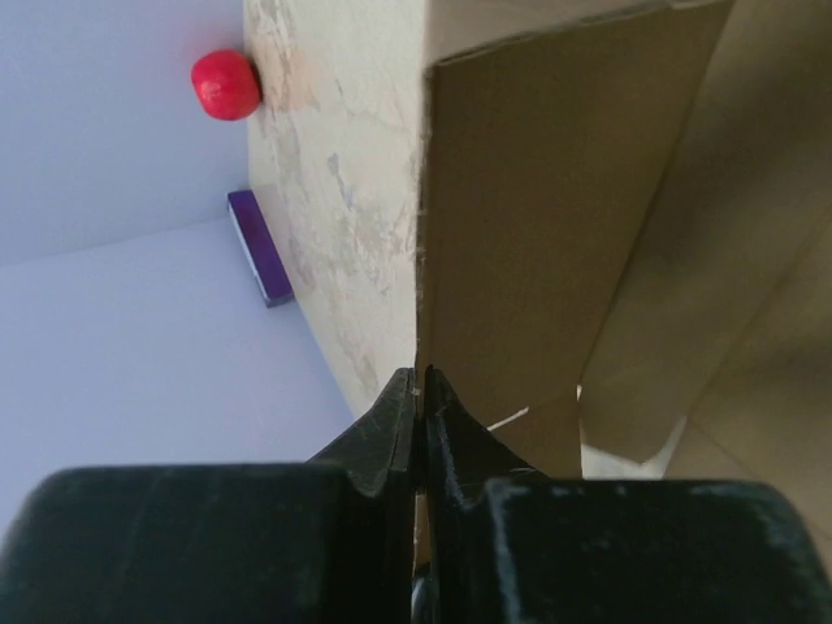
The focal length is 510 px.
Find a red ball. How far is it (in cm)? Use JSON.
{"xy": [224, 78], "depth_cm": 57.1}
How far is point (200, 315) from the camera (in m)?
0.794
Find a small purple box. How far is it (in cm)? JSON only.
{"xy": [247, 217], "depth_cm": 80.9}
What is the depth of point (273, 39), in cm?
52.2
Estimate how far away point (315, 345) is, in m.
0.819
